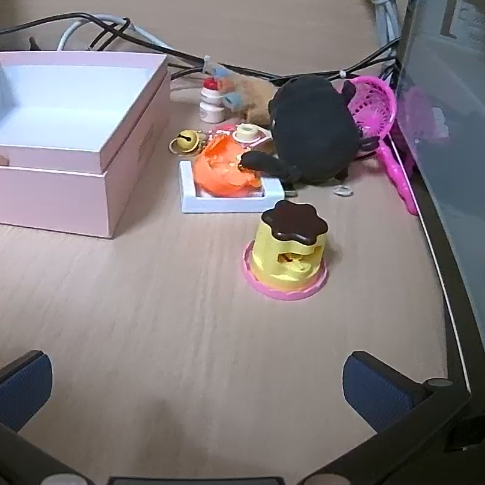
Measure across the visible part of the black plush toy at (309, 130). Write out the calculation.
Physical size ≈ 8.0 cm
Edge pixels: (268, 109), (355, 155)
Size in the image = √((355 - 268)² + (155 - 109)²) = 98 px
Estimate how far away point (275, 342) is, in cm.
24.7
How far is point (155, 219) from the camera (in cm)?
32.0
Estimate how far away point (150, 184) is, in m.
0.35
